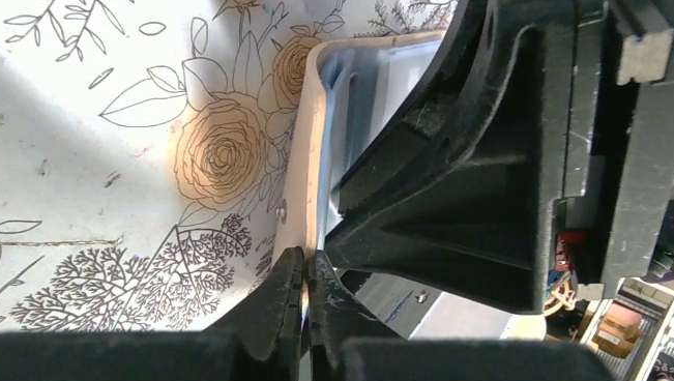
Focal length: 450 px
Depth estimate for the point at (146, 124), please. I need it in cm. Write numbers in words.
Twelve centimetres.
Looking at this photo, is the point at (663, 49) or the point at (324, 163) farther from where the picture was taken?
The point at (324, 163).
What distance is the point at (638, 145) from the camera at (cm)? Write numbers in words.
Ten centimetres.
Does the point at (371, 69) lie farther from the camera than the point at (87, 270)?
Yes.
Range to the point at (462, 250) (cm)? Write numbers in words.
Fourteen centimetres.
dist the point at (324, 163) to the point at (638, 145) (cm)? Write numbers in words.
Nine centimetres.
